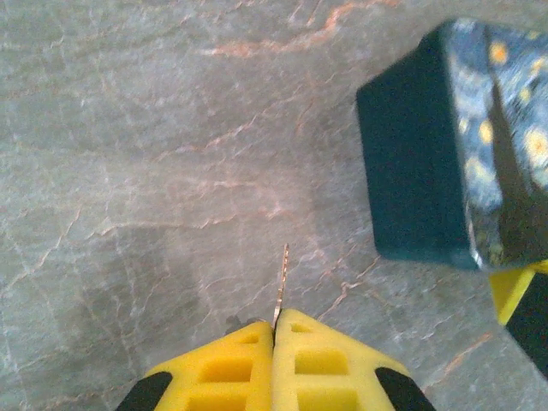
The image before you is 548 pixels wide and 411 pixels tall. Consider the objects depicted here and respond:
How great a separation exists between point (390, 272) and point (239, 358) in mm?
182

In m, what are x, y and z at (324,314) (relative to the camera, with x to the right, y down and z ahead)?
(0.033, 0.067, 0.207)

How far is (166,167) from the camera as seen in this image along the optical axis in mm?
182

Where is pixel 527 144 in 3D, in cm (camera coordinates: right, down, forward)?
(13.3, -3.2, 17.2)

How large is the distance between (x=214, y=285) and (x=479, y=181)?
0.14 m

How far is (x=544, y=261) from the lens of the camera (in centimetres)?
16.7

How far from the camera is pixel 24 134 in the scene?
6.30 inches

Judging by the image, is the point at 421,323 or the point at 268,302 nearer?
the point at 268,302

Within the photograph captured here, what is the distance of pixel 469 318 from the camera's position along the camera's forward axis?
25.0 cm

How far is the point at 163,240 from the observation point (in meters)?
0.18

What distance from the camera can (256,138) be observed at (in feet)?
0.67

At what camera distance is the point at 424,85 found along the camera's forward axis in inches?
6.88

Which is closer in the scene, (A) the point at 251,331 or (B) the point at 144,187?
(A) the point at 251,331

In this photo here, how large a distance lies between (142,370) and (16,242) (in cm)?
8.5

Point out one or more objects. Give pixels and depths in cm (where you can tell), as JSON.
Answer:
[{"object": "box", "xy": [445, 145], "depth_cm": 16.3}, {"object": "key", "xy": [280, 282]}]

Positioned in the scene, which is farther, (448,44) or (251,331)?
(448,44)

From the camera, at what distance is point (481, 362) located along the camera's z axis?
0.819 feet

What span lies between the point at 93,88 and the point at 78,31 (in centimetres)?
3.1
